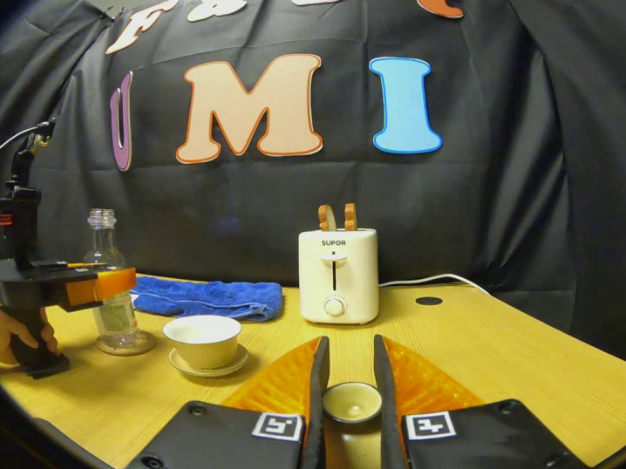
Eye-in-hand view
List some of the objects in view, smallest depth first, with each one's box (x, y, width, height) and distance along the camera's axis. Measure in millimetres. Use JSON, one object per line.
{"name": "white toaster", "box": [298, 228, 80, 96], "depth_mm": 424}
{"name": "blue towel", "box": [131, 276, 151, 46], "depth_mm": 459}
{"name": "orange letter", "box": [176, 54, 147, 109], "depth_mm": 616}
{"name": "blue letter", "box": [369, 58, 73, 95], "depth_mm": 638}

